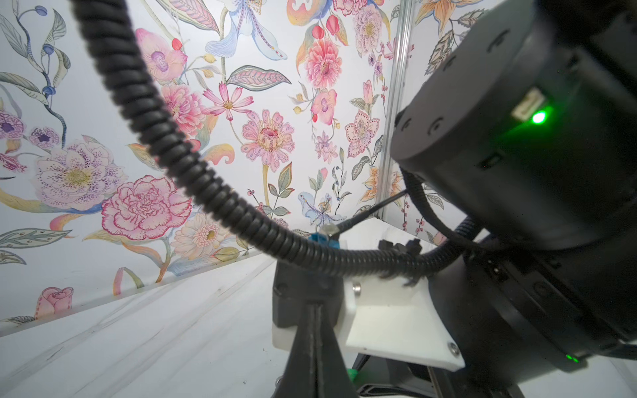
- farther from camera (the point at (494, 252) vs the point at (510, 196)): point at (494, 252)
- farthest of the point at (526, 244) and the point at (298, 14): point at (298, 14)
- the point at (464, 191) z-depth (millimeters): 78
- the point at (160, 71) range from camera (millimeters): 428
- distance from camera to the point at (358, 43) (millimeters): 684
